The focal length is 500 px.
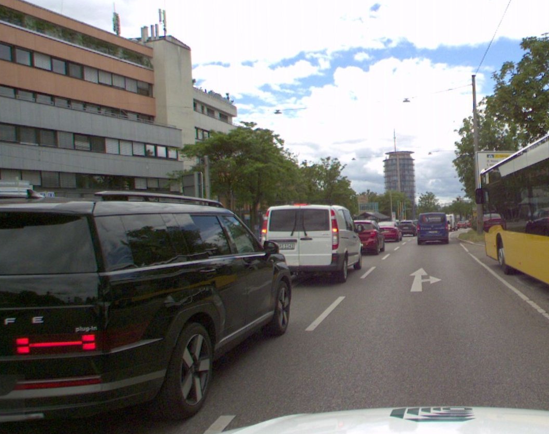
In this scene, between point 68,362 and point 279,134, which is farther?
point 279,134

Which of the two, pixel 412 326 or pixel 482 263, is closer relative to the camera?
pixel 412 326

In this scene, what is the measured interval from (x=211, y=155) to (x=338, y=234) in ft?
140

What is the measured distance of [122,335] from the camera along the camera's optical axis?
3.57 meters

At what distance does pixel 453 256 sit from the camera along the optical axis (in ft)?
60.1

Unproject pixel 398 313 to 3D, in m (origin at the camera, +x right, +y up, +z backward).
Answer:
(2.02, -1.55, -7.97)

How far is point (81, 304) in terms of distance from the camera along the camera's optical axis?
3399mm

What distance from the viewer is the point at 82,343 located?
330 centimetres

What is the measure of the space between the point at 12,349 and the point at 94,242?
2195mm

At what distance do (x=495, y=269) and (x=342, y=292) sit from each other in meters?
5.16

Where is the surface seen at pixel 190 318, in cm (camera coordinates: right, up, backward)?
(-58, -78, -428)

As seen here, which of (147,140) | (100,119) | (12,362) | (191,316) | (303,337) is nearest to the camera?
(12,362)

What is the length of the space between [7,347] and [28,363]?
14 cm

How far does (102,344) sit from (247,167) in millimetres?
48299

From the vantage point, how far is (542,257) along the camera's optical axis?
8.02 metres

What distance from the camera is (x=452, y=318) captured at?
7.22 metres

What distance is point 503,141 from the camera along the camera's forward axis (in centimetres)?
3180

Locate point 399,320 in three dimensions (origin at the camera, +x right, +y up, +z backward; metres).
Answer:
(1.89, -1.54, -7.34)

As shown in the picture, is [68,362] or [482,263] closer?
[68,362]

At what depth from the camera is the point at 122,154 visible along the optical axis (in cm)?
6052

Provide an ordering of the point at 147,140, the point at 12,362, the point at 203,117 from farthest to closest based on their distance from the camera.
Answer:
the point at 203,117 → the point at 147,140 → the point at 12,362

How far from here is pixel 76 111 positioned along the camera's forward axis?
56.6m

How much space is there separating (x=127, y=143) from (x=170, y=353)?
5916cm
